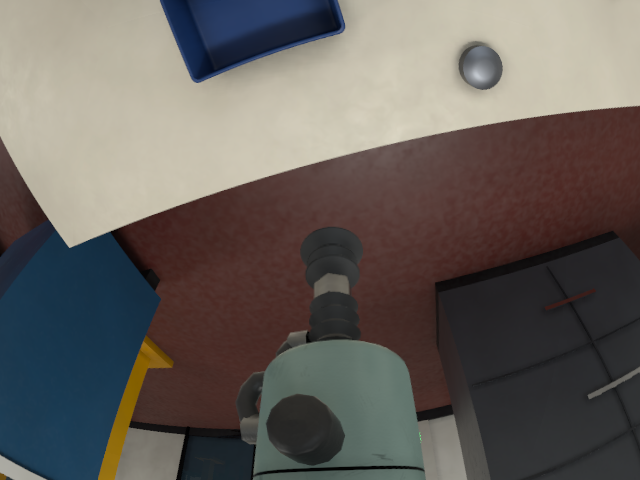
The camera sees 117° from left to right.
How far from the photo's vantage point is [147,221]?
1.476m

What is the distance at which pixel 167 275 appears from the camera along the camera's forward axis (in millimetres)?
1714

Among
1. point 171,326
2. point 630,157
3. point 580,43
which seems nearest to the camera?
point 580,43

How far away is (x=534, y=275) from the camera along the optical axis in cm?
151.6

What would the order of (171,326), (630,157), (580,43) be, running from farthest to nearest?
(171,326) > (630,157) > (580,43)

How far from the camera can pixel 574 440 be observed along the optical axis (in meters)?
0.801

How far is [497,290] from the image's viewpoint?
154.1cm

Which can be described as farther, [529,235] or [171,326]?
[171,326]

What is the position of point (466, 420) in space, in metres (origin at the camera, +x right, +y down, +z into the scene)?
(0.744, 0.917, 1.294)

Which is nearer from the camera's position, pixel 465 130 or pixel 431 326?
pixel 465 130

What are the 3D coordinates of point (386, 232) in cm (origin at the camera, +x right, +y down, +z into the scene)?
(32.6, -3.7, 151.9)

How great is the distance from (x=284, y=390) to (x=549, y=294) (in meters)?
1.850

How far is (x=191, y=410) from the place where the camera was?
10.151ft

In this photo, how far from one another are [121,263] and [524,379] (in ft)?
6.649

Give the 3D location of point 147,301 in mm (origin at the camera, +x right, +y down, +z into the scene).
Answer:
(-942, 336, 1517)

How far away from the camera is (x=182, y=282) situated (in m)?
1.747

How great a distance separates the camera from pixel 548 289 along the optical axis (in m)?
1.411

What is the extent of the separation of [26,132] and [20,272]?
0.716 m

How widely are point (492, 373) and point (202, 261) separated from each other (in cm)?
158.2

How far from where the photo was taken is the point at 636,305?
42.17 inches

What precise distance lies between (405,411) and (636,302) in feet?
6.688

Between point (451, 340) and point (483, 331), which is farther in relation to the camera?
point (451, 340)
